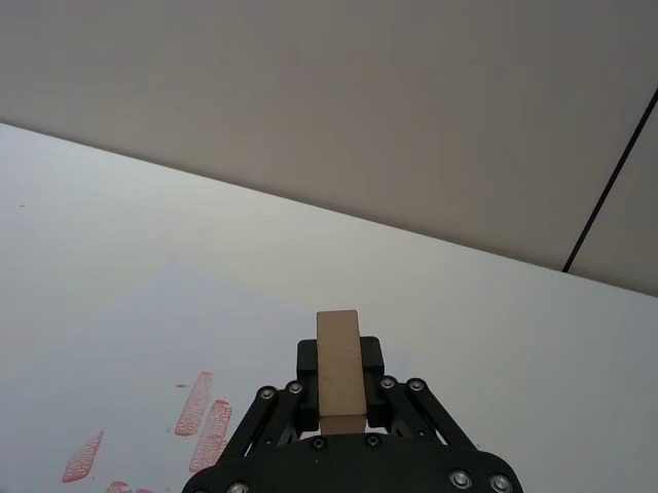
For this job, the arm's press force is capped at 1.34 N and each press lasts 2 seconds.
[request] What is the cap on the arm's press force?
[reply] 1.34 N
[request] How far off is the surface at (20,178) from the surface at (441,273), in centimeters?
[reply] I get 45.2 centimeters.
[request] Which one is more distant from the lens: the stamp located at (339,354) or the surface at (525,37)?
[reply] I'd go with the surface at (525,37).
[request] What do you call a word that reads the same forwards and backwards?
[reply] A palindrome
[request] If you measured straight from the surface at (652,335) to the stamp located at (339,354) with a ruler, what would you get, in centimeters?
[reply] Roughly 31.2 centimeters in a straight line.
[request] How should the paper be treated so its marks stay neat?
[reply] Keep it flat and still, and avoid rubbing the marks in case they smudge.
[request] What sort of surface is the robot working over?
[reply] A smooth white tabletop
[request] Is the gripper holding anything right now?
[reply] Yes, it is holding a tan, rectangular block that looks like wood.
